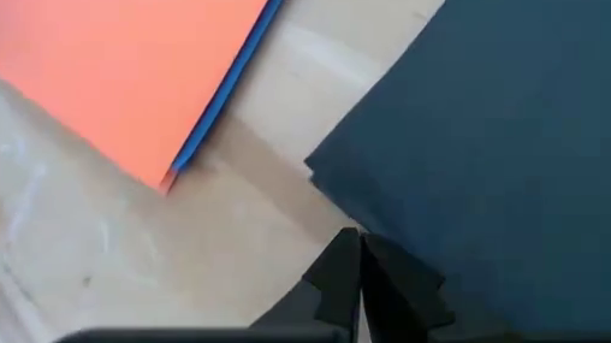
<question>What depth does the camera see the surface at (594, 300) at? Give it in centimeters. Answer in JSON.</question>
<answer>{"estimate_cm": 8.7}</answer>
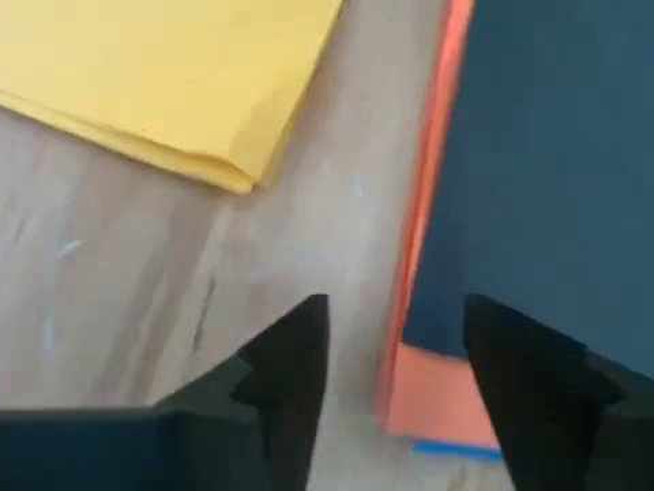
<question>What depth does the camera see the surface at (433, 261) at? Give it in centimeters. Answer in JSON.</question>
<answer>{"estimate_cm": 12.5}</answer>
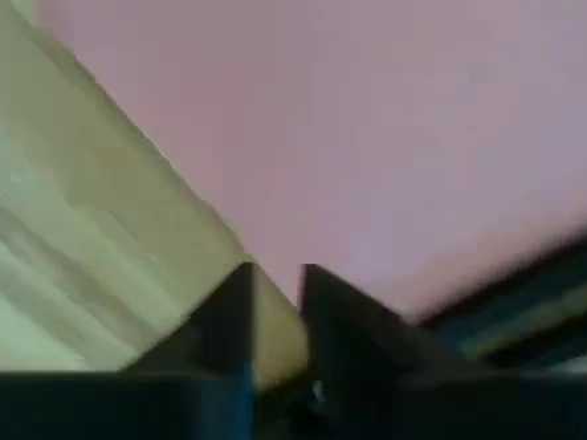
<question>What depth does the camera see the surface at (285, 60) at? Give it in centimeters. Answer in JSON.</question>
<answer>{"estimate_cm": 17.8}</answer>
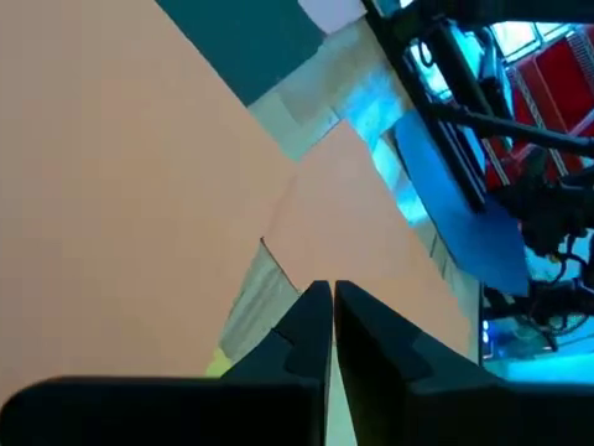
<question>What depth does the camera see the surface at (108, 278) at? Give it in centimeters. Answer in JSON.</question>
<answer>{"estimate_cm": 17.5}</answer>
